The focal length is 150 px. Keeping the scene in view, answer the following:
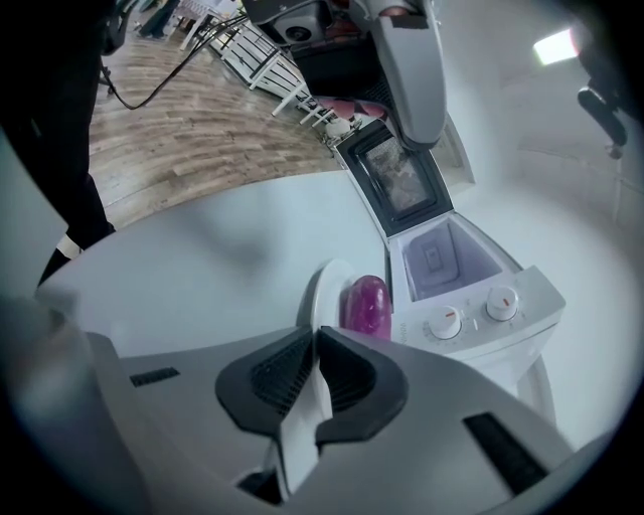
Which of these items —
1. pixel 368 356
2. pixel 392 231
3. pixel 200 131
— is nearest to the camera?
pixel 368 356

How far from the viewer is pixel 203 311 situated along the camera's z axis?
0.213 feet

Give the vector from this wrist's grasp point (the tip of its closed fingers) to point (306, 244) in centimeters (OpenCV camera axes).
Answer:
(-0.6, -6.1, 5.0)

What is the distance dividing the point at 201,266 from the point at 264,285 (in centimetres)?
4.2

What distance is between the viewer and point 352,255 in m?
0.246

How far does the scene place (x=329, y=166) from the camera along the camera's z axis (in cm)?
299.2

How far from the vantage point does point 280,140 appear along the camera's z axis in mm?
1763

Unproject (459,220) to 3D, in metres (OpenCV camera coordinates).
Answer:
(0.388, -0.089, 0.328)

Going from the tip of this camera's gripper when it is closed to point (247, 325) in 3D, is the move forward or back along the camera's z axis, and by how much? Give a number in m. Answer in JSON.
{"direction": "back", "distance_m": 0.026}

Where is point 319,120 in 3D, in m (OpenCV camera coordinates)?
(0.006, -3.352, 3.114)

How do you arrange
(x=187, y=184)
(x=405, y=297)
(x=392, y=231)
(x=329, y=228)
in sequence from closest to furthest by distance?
(x=329, y=228) → (x=405, y=297) → (x=392, y=231) → (x=187, y=184)

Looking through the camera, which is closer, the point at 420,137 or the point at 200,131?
the point at 420,137

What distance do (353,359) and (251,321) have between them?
6.3cm

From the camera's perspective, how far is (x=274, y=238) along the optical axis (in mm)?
124

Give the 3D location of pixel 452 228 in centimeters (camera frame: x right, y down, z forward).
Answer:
(40.7, -7.4, 37.5)

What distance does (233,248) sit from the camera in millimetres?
92

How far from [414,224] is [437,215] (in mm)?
79

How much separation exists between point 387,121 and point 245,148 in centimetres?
161.5

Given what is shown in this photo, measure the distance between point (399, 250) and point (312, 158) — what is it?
260.6 cm

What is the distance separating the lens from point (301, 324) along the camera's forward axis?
0.405 feet

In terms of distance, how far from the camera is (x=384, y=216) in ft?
1.564

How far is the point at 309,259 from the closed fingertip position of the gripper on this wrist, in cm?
6.6

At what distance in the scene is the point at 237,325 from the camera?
0.252 feet

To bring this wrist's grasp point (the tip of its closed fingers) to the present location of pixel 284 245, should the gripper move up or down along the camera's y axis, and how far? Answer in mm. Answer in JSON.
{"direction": "up", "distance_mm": 59}

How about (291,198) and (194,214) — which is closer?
(194,214)

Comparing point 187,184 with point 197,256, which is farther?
point 187,184

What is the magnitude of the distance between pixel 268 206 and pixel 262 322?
0.314ft
